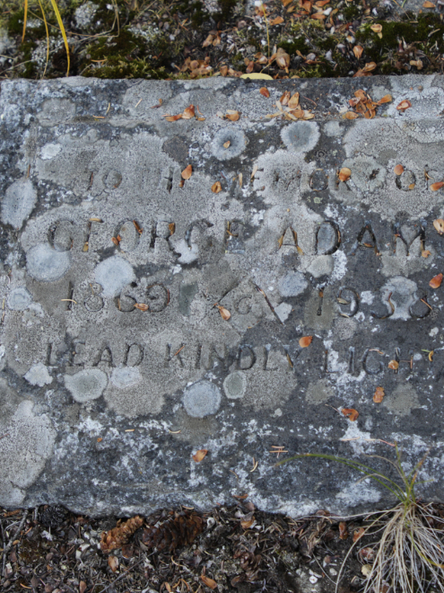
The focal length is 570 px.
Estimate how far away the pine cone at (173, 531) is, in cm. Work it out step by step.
Edges: (145, 544), (204, 522)
Physical size: about 25.1 cm
Size in pixels = sqrt((204 - 145)^2 + (544 - 522)^2) = 63 px
Distance = focal length * physical size / size in pixels = 570 * 25.1 / 63 = 227.1 cm
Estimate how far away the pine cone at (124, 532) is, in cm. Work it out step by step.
Edges: (100, 548), (143, 518)
Physical size: about 21.2 cm
Size in pixels = sqrt((143 - 100)^2 + (548 - 518)^2) = 52 px
Distance = focal length * physical size / size in pixels = 570 * 21.2 / 52 = 232.4 cm
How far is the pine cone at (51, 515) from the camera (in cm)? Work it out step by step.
Edges: (38, 513), (68, 513)
Physical size: about 12.5 cm
Size in pixels = 68 - 38 = 30 px
Distance = focal length * physical size / size in pixels = 570 * 12.5 / 30 = 237.5 cm
